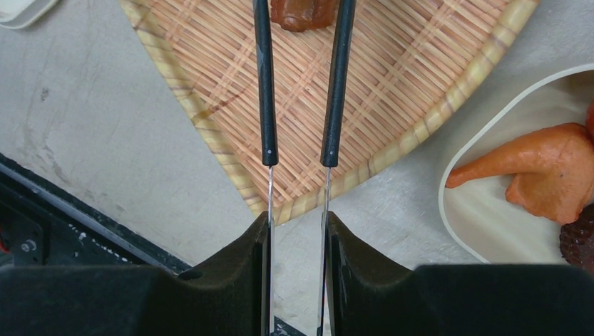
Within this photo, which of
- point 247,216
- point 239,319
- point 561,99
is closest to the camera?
point 239,319

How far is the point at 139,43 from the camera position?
22.2 centimetres

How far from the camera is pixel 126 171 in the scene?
0.271 metres

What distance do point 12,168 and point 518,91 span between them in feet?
1.426

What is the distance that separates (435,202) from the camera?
0.197 m

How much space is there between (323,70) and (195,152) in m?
0.120

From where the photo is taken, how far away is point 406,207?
0.669ft

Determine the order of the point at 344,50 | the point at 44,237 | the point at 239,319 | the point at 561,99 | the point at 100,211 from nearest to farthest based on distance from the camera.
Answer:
the point at 239,319
the point at 344,50
the point at 561,99
the point at 100,211
the point at 44,237

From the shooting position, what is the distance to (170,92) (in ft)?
0.750

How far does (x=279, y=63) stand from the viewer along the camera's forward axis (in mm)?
187

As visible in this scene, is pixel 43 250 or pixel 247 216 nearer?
pixel 247 216

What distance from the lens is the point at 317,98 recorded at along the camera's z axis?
0.186m

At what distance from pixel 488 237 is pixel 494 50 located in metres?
0.107

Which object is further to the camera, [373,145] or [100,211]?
[100,211]

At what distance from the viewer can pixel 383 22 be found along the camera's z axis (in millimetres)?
162

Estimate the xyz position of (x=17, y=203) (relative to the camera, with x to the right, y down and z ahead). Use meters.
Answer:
(-0.295, 0.038, 0.327)

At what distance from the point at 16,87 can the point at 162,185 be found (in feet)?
0.525

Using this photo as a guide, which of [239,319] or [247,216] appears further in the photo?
[247,216]

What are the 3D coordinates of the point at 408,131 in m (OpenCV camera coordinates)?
(0.060, -0.020, 0.164)

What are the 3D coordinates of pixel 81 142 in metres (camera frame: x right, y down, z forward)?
(-0.191, -0.023, 0.275)

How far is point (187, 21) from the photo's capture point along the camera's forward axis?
18.0 cm

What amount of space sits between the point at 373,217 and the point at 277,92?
0.106 m

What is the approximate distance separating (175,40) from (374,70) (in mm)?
116
